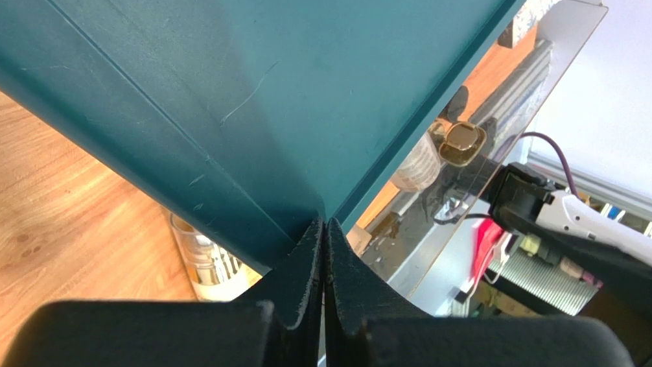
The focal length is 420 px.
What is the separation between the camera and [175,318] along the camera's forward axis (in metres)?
0.033

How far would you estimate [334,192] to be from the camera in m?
0.157

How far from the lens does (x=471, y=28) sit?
7.14 inches

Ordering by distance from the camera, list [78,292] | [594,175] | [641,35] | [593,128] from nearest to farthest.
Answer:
[78,292] < [641,35] < [593,128] < [594,175]

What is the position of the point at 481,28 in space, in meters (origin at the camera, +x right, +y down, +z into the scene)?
(0.069, -0.069, 0.186)

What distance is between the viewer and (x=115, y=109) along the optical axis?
0.096 meters

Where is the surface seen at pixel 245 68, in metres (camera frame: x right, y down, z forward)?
(-0.023, -0.033, 0.119)

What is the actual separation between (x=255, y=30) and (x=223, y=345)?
103 millimetres

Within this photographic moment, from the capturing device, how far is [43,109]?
0.282 ft

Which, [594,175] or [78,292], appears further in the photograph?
[594,175]

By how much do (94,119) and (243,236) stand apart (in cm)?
5.6

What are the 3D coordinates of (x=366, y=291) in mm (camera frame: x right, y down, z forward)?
(8, 22, 85)

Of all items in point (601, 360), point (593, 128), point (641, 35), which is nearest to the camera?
point (601, 360)

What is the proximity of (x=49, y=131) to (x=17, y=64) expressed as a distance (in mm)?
165

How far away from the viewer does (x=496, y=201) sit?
1.997 feet

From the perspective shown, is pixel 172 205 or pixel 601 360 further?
pixel 172 205

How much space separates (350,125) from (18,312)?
23.9 centimetres

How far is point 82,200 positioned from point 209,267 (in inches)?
3.91

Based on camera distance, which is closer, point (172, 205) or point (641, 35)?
point (172, 205)

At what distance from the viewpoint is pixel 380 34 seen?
149mm

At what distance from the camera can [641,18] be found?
2.097 ft

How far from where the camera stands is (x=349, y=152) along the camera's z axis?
0.157 meters

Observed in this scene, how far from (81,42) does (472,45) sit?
0.507 ft
